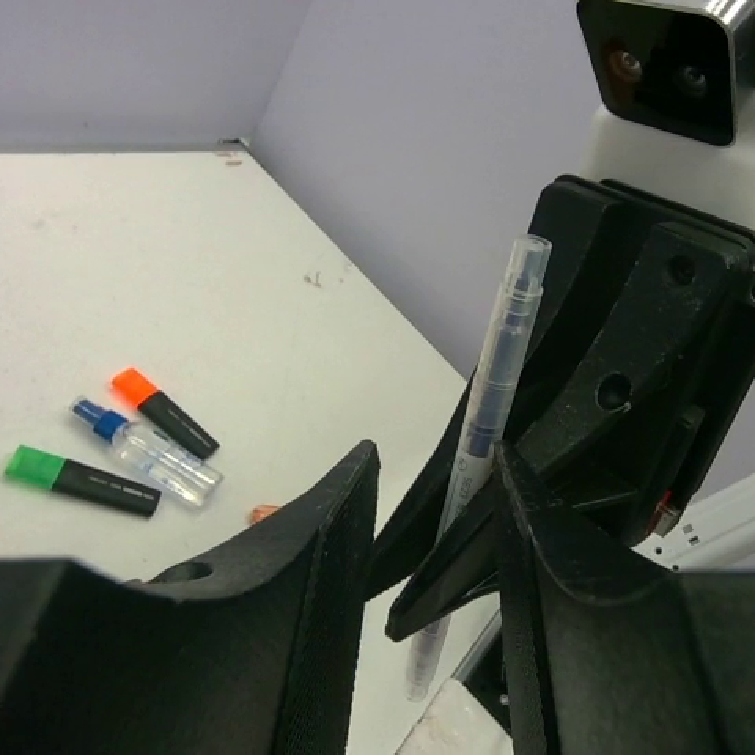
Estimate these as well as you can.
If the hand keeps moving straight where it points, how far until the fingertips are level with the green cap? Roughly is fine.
17 cm.

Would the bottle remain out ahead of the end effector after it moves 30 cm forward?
No.

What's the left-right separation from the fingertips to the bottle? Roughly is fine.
25 cm to the left.

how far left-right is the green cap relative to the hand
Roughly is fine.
30 cm to the left.

